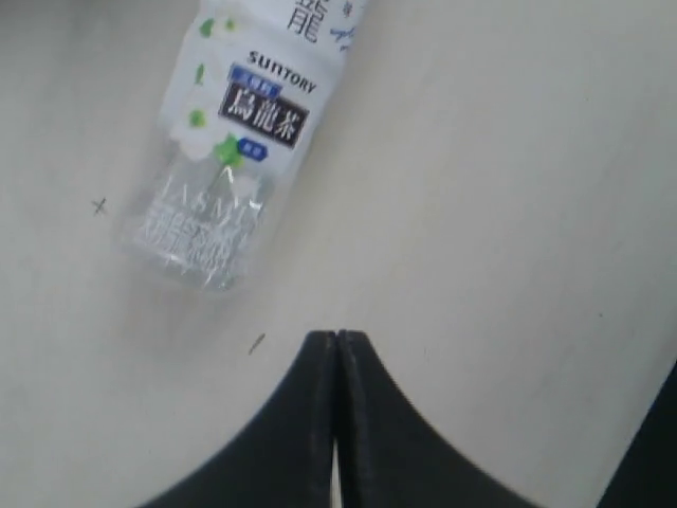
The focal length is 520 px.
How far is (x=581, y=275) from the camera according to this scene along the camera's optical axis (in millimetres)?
274

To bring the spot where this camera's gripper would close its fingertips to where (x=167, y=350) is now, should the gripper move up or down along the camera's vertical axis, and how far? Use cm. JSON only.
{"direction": "down", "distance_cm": 3.2}

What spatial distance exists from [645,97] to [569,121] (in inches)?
1.49

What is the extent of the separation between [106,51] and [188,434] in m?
0.203

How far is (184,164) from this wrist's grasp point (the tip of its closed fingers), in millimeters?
112

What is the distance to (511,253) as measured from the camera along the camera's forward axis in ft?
0.890

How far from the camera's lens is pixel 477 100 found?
0.256m

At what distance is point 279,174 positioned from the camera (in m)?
0.209

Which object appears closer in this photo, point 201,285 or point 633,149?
point 201,285

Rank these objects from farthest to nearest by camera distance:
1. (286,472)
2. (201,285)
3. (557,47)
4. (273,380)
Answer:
(273,380) > (557,47) > (201,285) > (286,472)

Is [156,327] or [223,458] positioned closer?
[223,458]

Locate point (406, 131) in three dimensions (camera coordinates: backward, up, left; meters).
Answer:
(-0.259, 0.049, -0.035)

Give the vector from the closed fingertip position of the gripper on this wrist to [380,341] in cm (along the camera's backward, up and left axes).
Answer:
(-16.0, -2.8, -2.2)

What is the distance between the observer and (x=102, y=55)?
0.249 m

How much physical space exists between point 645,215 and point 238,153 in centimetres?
20.9

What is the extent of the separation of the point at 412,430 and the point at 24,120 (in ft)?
0.833

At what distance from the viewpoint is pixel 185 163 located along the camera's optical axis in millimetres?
197

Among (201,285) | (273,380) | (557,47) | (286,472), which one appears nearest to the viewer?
(286,472)

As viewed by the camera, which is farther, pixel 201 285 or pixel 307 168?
pixel 307 168

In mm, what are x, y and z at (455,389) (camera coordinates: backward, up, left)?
(-286, -87, -65)

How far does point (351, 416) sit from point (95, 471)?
0.269 meters

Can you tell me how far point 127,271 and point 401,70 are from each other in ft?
0.562

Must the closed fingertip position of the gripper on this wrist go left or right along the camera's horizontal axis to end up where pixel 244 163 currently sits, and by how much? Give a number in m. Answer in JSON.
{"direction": "left", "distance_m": 0.037}

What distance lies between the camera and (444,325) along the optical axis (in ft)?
0.913

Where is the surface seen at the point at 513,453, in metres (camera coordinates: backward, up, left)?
(-0.294, -0.125, -0.099)

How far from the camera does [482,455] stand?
0.294m

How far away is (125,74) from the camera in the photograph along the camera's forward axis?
9.88 inches
